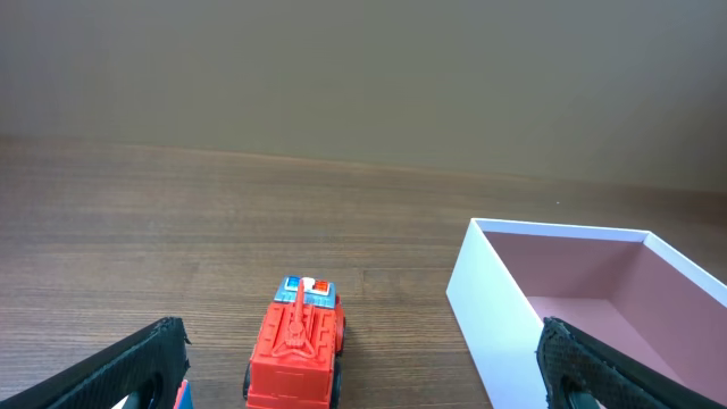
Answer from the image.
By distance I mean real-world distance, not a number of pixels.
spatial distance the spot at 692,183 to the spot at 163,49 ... 1.004 m.
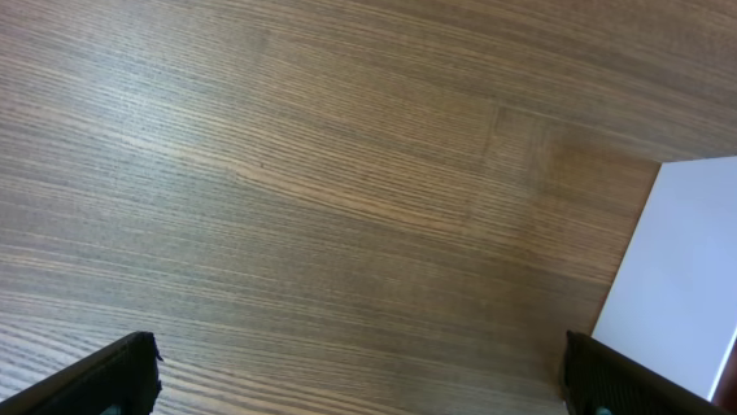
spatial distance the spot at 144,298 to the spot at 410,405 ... 0.188 m.
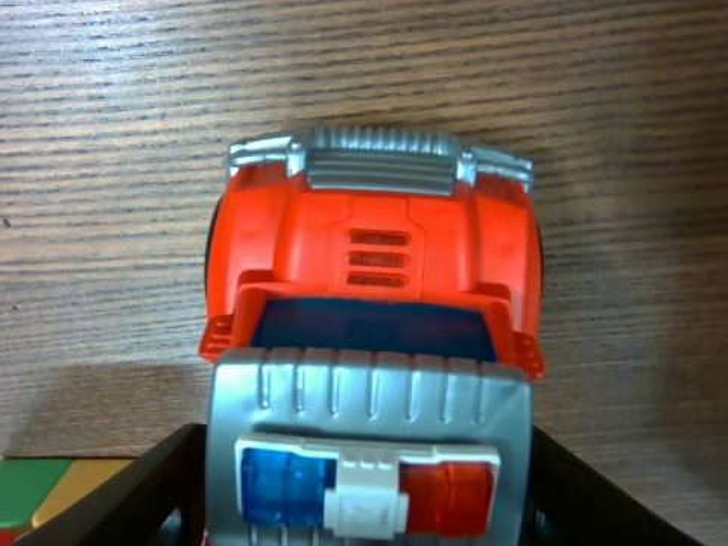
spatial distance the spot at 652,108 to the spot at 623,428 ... 0.086 m.
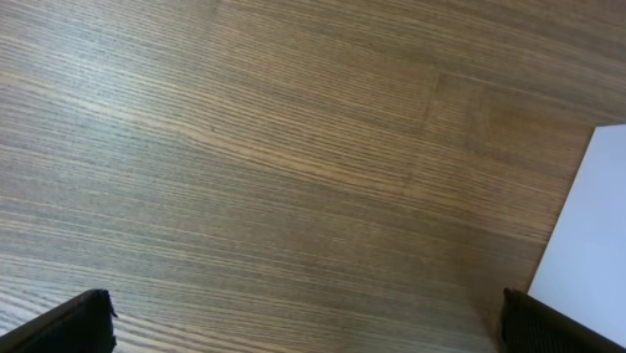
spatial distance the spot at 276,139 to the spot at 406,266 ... 0.130 m.
